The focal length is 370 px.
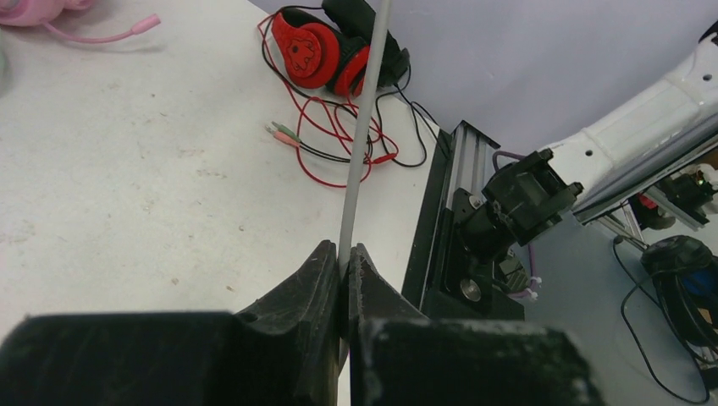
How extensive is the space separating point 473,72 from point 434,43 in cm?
8.7

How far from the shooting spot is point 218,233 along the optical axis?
335 mm

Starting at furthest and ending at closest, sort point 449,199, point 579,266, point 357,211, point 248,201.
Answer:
point 579,266, point 449,199, point 357,211, point 248,201

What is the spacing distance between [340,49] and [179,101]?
22.4 cm

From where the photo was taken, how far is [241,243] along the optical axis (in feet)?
1.116

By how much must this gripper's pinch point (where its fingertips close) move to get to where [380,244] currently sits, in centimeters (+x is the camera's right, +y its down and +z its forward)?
(3.2, 2.5, 27.5)

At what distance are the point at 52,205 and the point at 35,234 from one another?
0.028 m

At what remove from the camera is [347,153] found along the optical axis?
0.493 meters

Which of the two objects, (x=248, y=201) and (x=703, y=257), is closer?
(x=248, y=201)

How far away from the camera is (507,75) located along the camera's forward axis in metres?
0.646

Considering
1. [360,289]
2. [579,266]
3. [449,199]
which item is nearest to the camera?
[360,289]

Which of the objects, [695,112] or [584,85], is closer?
[695,112]

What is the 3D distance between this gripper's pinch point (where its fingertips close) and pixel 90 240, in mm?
240

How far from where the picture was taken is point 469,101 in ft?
2.272

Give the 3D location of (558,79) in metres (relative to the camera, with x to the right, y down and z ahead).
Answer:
(0.347, -0.220, 0.626)

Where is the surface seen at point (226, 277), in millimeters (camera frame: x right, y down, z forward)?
(-112, 60, 314)

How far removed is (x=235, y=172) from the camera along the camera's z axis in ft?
1.263

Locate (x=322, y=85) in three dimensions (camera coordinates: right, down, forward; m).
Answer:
(-0.049, -0.172, 0.513)

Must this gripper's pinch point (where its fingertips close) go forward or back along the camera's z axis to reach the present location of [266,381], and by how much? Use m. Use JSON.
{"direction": "back", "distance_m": 0.099}

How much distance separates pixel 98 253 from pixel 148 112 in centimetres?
16.9

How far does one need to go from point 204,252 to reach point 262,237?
0.057m

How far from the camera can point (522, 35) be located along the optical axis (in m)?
0.601

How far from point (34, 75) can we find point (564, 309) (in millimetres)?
677

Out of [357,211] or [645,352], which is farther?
[645,352]

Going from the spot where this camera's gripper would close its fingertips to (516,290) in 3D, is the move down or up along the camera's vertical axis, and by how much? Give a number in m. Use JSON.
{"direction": "down", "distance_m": 0.093}

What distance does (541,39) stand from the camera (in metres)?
0.595

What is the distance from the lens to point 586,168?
0.372 meters
